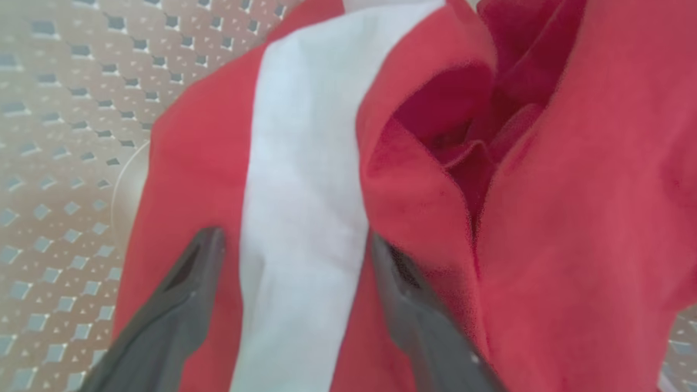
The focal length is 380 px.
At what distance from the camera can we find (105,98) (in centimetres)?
14.1

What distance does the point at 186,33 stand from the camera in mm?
148

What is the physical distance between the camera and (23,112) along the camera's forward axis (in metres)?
0.105

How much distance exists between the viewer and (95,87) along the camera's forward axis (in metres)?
0.131

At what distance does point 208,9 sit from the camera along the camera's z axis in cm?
14.5

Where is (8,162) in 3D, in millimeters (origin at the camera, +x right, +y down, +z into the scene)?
(-111, -12, 105)

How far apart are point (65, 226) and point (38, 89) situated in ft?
0.189

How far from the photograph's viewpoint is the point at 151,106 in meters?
0.169

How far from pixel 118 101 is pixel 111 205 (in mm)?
54

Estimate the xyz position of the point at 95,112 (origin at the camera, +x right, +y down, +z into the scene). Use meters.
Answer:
(-0.103, -0.035, 0.141)

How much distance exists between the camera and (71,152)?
5.44 inches

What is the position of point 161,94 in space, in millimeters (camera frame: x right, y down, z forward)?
(-88, -49, 169)

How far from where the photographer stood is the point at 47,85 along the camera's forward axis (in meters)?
0.110

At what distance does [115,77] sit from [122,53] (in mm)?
12

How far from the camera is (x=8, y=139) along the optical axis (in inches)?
4.07
